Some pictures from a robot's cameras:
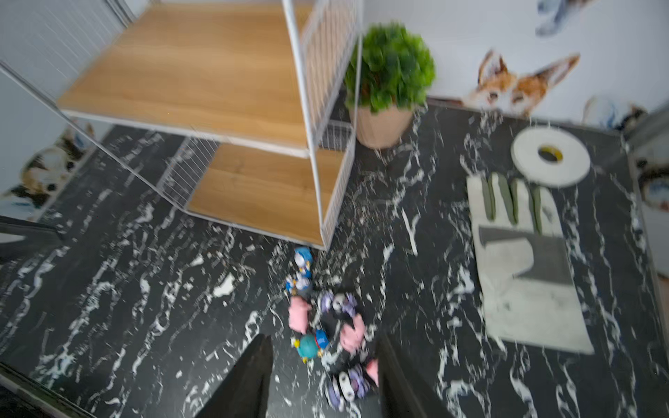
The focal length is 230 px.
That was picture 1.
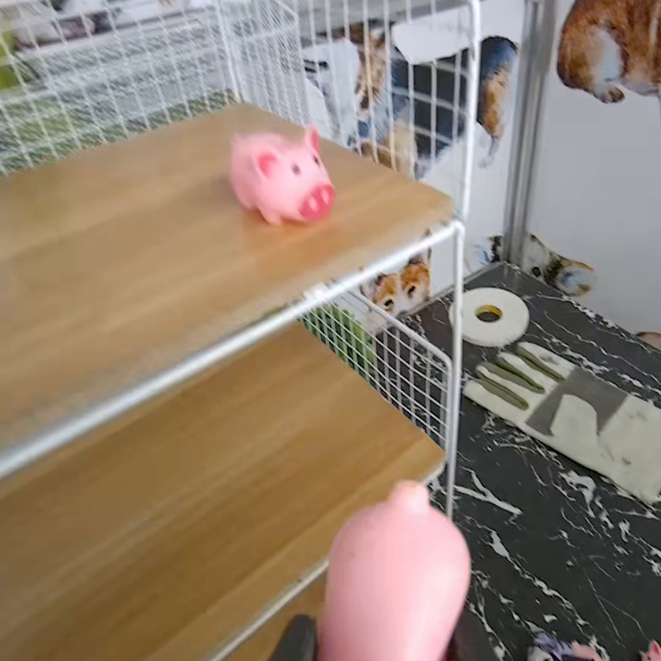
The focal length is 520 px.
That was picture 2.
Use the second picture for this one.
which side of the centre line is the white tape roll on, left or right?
right
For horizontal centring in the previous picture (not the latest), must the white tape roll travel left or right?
left
